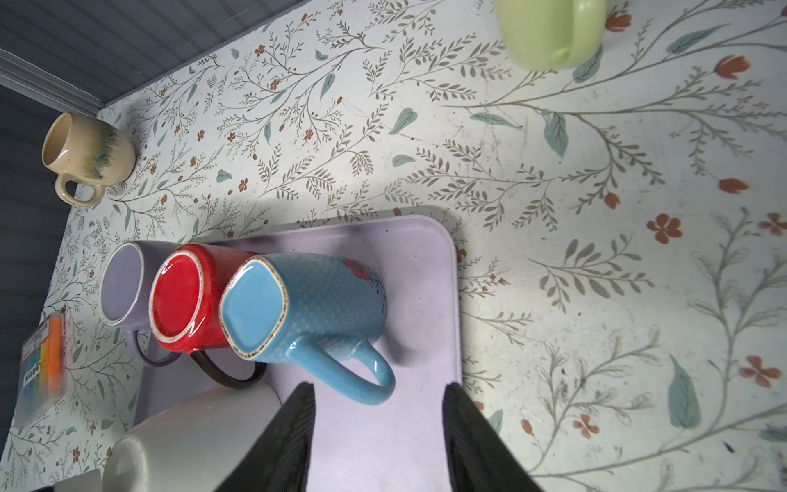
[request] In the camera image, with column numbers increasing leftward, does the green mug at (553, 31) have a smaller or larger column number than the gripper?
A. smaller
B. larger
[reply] A. smaller
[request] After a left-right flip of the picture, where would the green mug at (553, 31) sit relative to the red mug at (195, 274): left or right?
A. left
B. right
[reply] A. left
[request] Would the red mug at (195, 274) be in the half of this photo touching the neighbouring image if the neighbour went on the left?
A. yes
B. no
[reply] A. yes
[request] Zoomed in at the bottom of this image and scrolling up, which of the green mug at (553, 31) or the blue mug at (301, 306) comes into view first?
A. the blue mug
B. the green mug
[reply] A. the blue mug
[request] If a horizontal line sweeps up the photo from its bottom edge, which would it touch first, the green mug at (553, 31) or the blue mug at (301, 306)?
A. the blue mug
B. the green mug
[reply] A. the blue mug
